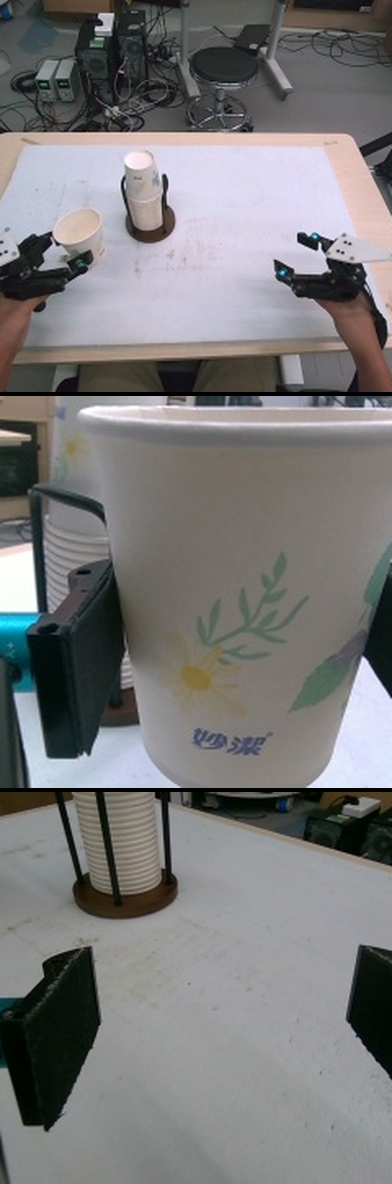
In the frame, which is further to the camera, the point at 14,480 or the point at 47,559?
the point at 14,480

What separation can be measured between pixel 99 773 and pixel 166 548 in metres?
0.184

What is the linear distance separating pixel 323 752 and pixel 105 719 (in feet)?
0.575

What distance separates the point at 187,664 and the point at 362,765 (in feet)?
0.684

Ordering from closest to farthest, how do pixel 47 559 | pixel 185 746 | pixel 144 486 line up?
pixel 144 486
pixel 185 746
pixel 47 559

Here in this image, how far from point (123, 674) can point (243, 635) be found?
0.653ft

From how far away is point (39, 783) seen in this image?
20.2cm

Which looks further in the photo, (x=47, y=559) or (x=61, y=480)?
(x=47, y=559)

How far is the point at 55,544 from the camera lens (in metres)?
0.226

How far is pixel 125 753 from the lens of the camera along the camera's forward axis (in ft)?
0.744

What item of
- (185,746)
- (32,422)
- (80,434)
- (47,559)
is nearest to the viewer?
(185,746)

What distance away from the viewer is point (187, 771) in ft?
0.292

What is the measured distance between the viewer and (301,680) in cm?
7.2

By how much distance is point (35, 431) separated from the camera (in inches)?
101.22

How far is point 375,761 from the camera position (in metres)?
0.241

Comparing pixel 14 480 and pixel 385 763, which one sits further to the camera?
pixel 14 480

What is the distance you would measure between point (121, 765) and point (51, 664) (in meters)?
0.173

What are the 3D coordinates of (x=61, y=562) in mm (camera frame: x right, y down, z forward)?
(-73, -16, 228)

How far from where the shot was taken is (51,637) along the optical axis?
0.065 meters

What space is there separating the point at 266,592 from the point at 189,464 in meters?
0.021

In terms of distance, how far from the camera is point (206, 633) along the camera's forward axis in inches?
2.64

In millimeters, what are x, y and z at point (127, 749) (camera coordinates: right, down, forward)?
(-37, 85, 229)

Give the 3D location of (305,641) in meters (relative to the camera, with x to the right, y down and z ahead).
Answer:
(0.018, 0.008, 0.067)
